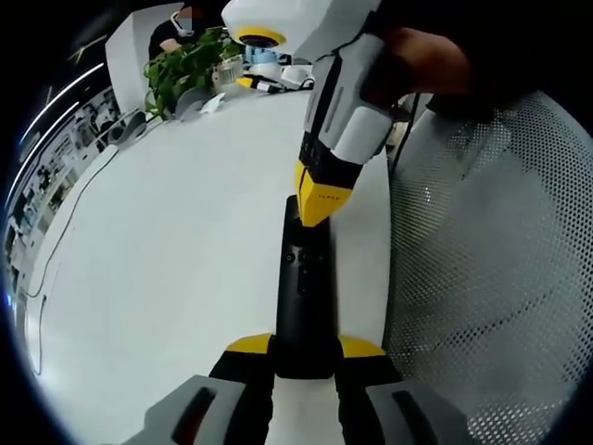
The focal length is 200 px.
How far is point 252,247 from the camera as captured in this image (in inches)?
6.50

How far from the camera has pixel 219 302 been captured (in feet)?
0.451

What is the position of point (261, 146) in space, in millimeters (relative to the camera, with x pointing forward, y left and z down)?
(261, 65, -134)

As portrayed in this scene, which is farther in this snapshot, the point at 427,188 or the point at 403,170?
the point at 403,170

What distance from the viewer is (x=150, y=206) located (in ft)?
0.665

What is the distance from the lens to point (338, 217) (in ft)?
0.597

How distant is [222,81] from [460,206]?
2.139ft

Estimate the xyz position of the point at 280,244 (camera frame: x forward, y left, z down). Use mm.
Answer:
(167, 22, 6)

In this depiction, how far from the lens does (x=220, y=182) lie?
217mm

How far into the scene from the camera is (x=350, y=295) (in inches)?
5.53

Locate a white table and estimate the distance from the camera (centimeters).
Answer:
[176,278], 14.8 centimeters

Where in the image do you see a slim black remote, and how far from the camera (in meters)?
(305,306), 0.120 meters

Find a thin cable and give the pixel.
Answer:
[64,232]

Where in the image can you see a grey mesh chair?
[490, 260]

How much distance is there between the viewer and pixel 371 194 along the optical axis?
199 mm

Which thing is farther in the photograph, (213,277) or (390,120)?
(213,277)

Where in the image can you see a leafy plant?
(189, 60)

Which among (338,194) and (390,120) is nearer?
(390,120)

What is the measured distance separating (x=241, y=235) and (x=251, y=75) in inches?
22.55

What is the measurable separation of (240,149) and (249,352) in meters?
0.266

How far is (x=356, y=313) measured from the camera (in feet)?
0.434

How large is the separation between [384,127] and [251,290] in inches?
5.42
